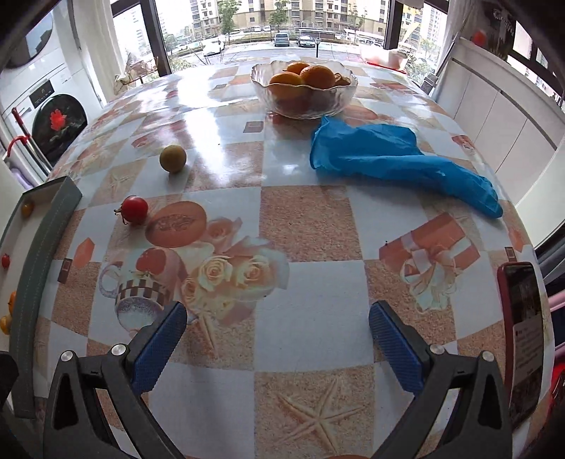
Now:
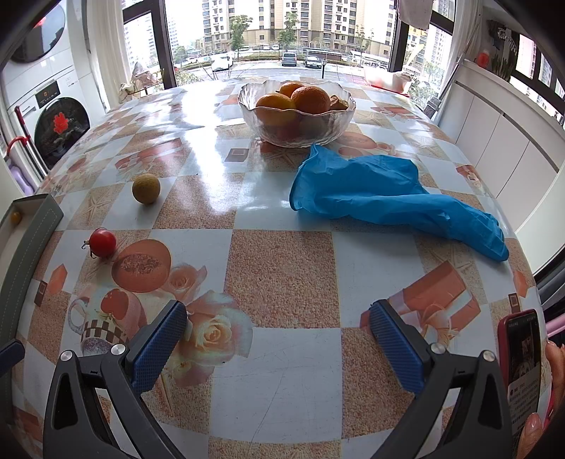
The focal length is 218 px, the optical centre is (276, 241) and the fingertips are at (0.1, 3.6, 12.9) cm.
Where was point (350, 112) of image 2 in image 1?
[353, 87]
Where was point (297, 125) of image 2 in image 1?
[308, 99]
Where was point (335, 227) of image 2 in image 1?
[348, 182]
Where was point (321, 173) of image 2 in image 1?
[333, 138]
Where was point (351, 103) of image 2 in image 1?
[354, 80]
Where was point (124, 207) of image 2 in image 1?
[150, 178]
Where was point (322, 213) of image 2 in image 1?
[337, 169]
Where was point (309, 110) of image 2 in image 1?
[318, 85]
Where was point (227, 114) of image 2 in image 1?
[235, 93]
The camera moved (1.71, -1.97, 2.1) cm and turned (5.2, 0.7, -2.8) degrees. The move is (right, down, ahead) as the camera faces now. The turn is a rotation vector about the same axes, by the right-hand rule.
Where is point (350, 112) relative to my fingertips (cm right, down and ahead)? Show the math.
Match in image 1: (353, 87)
Lens distortion: too large to triangulate
Depth by eye ≈ 16.6 cm
Right of the camera ≈ 6.8 cm
Down from the camera ≈ -12.0 cm
Offset = (right, down, depth) − fingertips = (6.8, -12.0, 16.6) − (0.1, 3.6, 12.9) = (6.7, -15.6, 3.7) cm
Between the fingers? no
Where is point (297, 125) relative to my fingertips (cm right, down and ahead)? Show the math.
Match in image 1: (308, 99)
Lens distortion: too large to triangulate
Depth by eye ≈ 16.5 cm
Right of the camera ≈ 1.8 cm
Down from the camera ≈ -9.8 cm
Offset = (right, down, depth) − fingertips = (1.8, -9.8, 16.5) − (0.1, 3.6, 12.9) = (1.7, -13.4, 3.6) cm
Between the fingers? no
